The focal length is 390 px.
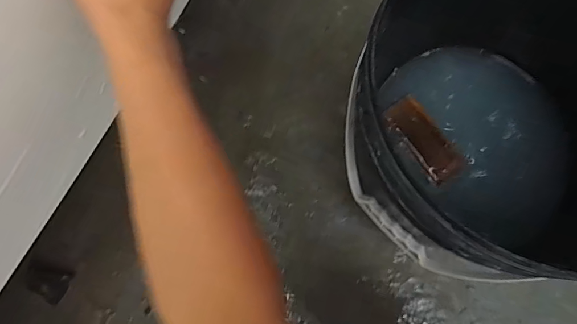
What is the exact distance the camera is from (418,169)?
0.48 metres

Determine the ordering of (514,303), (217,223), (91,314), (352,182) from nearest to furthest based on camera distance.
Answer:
(217,223), (352,182), (514,303), (91,314)

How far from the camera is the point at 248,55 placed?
69.7 centimetres

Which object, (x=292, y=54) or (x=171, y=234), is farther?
(x=292, y=54)

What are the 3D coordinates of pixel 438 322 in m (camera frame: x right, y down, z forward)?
(0.226, 0.240, 0.584)

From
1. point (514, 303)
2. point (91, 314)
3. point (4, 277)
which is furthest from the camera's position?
point (91, 314)

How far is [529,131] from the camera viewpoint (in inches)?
18.86

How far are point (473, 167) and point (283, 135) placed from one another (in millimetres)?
309

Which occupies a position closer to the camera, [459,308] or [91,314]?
[459,308]

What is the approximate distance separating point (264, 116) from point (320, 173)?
5.34 inches

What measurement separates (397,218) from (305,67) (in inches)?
13.04

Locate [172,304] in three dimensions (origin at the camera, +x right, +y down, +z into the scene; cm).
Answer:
(-7.7, 9.6, 28.3)

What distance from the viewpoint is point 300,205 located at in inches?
25.50

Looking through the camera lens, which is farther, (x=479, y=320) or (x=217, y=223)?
(x=479, y=320)

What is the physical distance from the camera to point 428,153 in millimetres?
489

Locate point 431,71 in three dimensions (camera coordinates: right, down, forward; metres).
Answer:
(0.189, -0.120, 0.498)

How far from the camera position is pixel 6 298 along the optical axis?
662 mm

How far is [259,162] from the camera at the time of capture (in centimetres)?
66.0

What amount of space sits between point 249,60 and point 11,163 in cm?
45.5

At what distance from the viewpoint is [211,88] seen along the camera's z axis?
2.252 ft

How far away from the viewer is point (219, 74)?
27.32 inches

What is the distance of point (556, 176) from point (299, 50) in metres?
0.45
